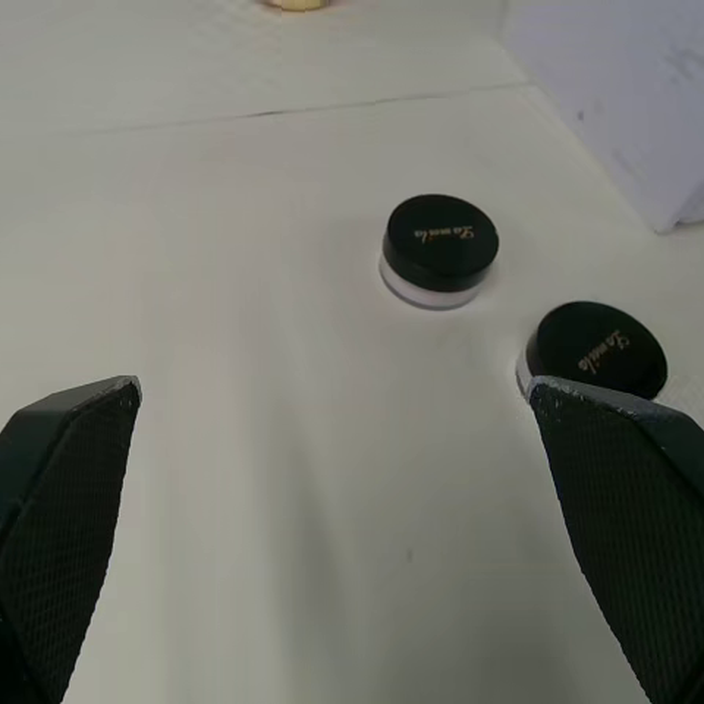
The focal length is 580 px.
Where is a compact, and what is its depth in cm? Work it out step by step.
Position in the image: (443, 242)
Edges: (410, 303), (462, 199)
Apparent size = √((462 - 410)² + (303 - 199)²) = 116 px
Physical size ≈ 5.7 cm
Distance = focal length × physical size / apparent size = 580 × 5.7 / 116 = 28.5 cm
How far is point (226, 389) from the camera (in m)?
0.25
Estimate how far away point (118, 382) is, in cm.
9.5
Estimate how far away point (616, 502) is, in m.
0.07
